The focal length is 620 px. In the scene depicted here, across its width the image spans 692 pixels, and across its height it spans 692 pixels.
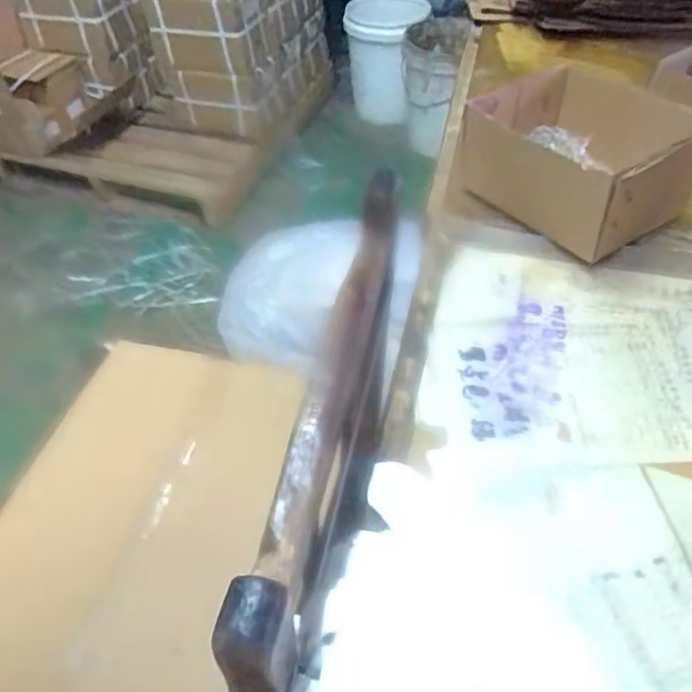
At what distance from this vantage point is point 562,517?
40.9 cm

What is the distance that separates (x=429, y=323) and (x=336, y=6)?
2340mm

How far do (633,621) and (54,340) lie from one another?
5.989ft

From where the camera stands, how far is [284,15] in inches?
83.46

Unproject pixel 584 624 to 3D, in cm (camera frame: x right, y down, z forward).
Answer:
(14.2, 16.5, 36.4)

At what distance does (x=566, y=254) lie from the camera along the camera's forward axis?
22.95 inches

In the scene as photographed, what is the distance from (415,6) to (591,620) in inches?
94.16

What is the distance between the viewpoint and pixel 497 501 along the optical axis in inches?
16.49

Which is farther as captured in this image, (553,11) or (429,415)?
(553,11)

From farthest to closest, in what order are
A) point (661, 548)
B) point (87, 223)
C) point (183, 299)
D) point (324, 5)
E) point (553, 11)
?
point (324, 5)
point (87, 223)
point (183, 299)
point (553, 11)
point (661, 548)

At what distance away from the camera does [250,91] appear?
205.4 centimetres

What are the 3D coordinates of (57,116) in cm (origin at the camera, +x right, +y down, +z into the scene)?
(-100.9, -80.5, 220.2)

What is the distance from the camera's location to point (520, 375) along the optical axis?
49.0 centimetres

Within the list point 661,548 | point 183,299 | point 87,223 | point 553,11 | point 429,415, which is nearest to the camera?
point 661,548

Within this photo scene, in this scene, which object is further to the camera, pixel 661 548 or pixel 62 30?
pixel 62 30

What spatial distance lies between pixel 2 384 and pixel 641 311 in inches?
71.89

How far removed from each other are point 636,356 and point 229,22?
1764 millimetres

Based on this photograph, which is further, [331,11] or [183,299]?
[331,11]

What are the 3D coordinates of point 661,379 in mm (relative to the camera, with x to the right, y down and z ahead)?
(250, 26, 481)

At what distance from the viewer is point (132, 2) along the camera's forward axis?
7.026 ft

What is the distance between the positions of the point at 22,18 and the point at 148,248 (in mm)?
921

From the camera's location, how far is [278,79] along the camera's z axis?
87.06 inches

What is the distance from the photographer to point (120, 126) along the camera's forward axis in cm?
233.1
